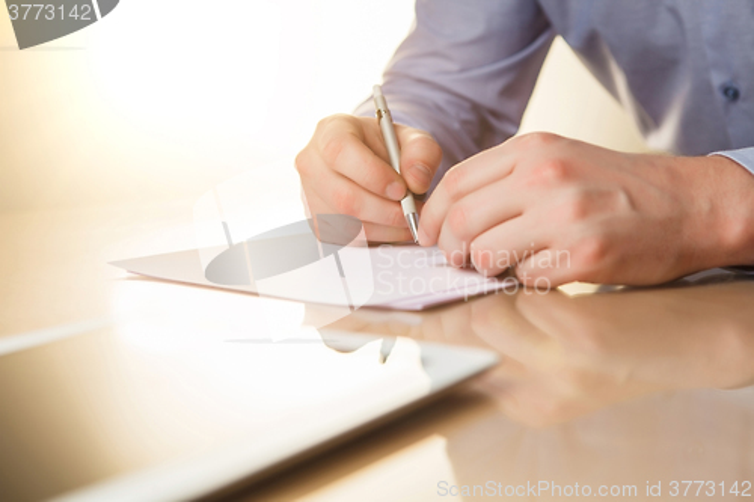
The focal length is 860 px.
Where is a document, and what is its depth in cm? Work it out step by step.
Location: (326, 275)
Opposite edges: (115, 263), (516, 284)
Size in the image = sqrt((516 - 115)**2 + (284 - 263)**2) = 402 px
Real size ~ 29.2 cm
Distance = focal length * real size / size in the image = 860 * 29.2 / 402 = 62.5 cm
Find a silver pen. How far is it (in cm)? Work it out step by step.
Location: (395, 159)
Opposite edges: (376, 86), (418, 243)
Size in the image = sqrt((418 - 376)**2 + (243 - 86)**2) = 163 px
Real size ~ 13.8 cm
Distance = focal length * real size / size in the image = 860 * 13.8 / 163 = 72.8 cm
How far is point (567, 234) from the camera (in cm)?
56.4
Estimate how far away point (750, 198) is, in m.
0.581
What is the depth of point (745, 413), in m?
0.412
